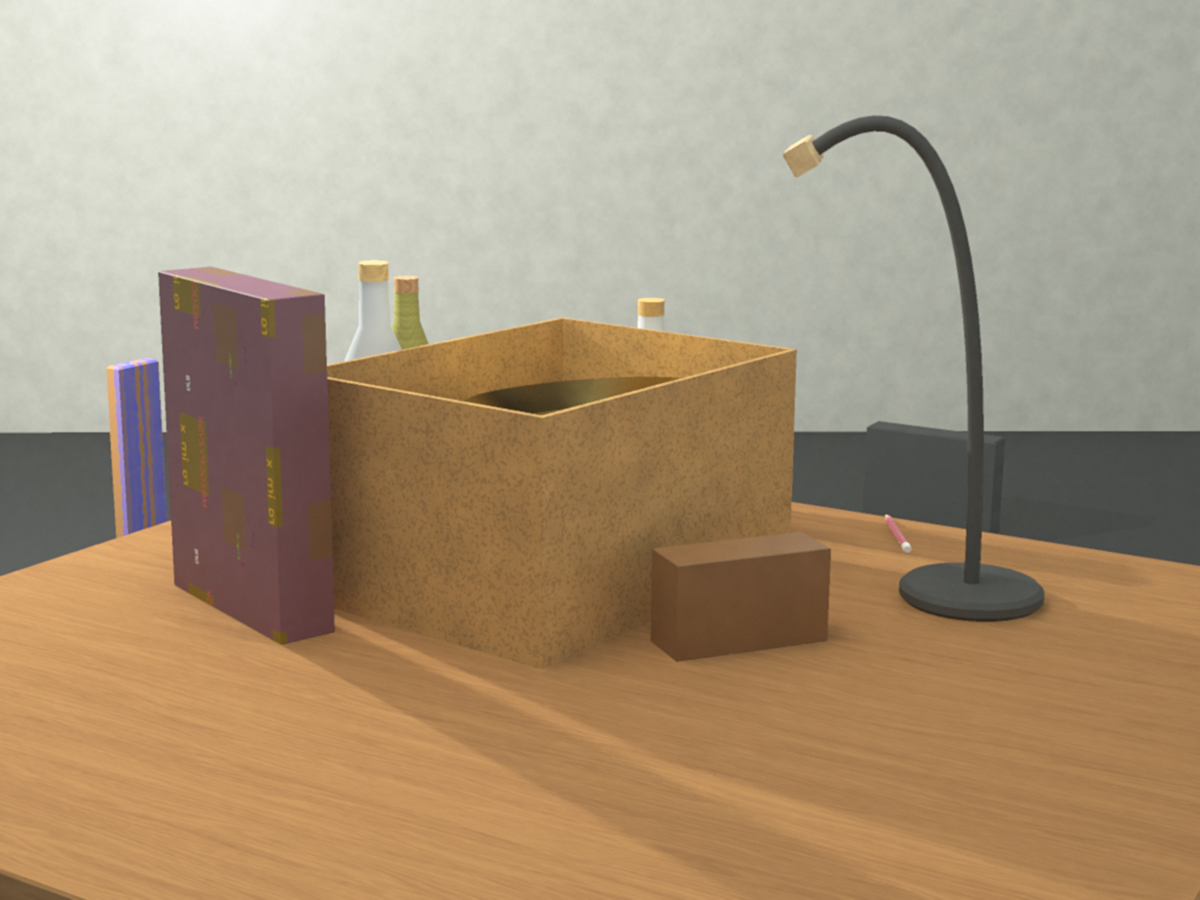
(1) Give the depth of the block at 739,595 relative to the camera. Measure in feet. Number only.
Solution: 5.0
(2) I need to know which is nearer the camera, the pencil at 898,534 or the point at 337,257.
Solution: pencil at 898,534
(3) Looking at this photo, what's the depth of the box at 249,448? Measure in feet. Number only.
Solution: 5.1
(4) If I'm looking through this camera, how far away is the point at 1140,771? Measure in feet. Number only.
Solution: 4.3
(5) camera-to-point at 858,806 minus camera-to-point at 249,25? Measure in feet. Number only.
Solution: -11.8
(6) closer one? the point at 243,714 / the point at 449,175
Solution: point at 243,714
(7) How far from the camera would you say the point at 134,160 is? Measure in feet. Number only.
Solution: 16.1
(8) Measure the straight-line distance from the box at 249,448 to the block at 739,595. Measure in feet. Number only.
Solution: 1.5
